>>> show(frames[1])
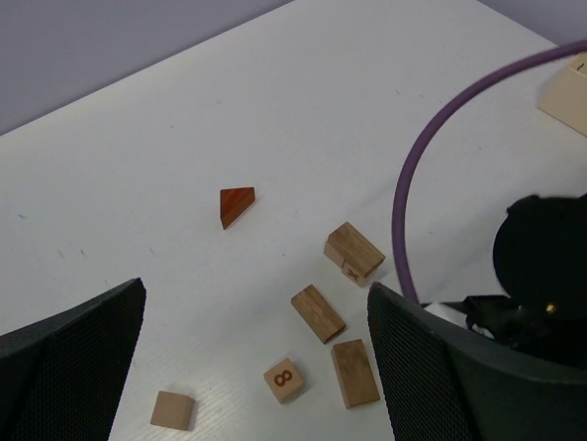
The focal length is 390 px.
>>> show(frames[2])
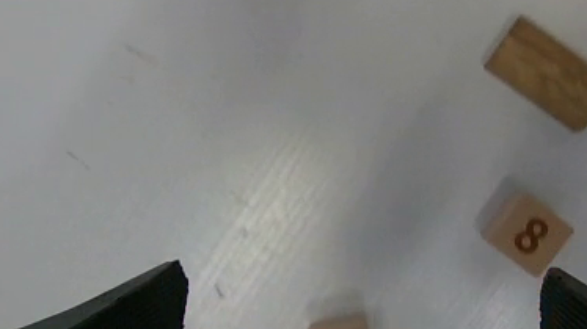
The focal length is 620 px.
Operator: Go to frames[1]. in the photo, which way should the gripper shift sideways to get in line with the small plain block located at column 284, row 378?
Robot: Right.
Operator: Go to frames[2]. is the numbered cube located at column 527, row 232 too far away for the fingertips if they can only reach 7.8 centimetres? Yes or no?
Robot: Yes.
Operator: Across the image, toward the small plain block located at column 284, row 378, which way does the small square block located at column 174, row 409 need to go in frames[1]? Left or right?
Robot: Right.
